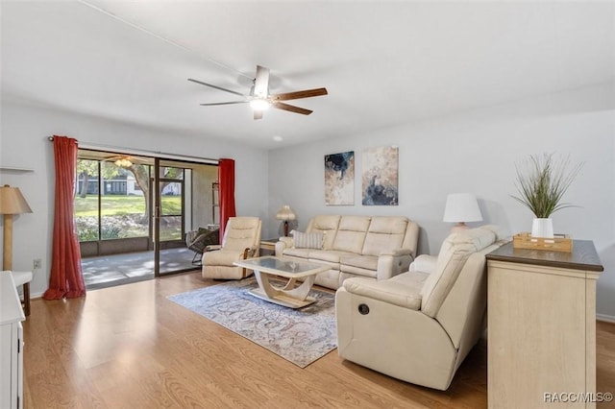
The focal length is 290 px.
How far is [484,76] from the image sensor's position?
8.87 feet

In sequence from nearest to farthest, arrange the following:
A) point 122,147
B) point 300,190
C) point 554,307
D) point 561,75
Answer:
point 554,307, point 561,75, point 122,147, point 300,190

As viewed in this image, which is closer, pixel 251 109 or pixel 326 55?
pixel 326 55

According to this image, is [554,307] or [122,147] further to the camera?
[122,147]

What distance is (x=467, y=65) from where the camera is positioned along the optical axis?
2490mm

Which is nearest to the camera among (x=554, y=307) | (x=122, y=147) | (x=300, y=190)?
(x=554, y=307)

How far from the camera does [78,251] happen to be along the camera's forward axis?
3.76 m

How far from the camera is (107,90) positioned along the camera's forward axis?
2996mm

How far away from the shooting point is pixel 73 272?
3.69 meters

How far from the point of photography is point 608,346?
7.85 feet

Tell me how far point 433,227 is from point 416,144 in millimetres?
1201

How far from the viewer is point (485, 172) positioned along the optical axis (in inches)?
140

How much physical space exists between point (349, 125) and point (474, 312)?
3198 millimetres

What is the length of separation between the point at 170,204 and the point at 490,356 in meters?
5.80

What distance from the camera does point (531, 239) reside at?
5.92 feet

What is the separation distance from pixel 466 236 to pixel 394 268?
1.81 metres

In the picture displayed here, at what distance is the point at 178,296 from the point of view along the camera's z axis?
12.1 ft

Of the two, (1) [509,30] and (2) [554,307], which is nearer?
(2) [554,307]

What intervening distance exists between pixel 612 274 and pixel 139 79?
4997 mm

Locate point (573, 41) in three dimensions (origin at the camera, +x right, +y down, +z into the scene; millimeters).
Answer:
(1961, -1202, 2131)

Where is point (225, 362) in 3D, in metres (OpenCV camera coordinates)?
(-0.62, 1.19, 2.16)

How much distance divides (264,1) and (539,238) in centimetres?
219

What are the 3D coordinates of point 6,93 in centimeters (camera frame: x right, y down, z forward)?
(-321, -118, 308)
